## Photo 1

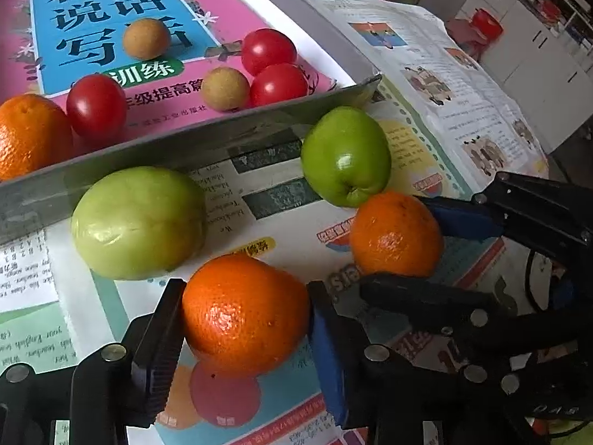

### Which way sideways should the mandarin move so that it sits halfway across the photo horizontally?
Left

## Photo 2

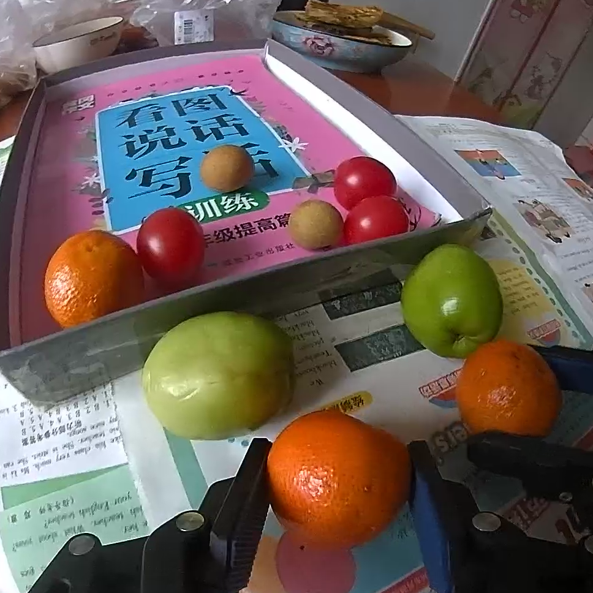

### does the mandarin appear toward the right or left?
Right

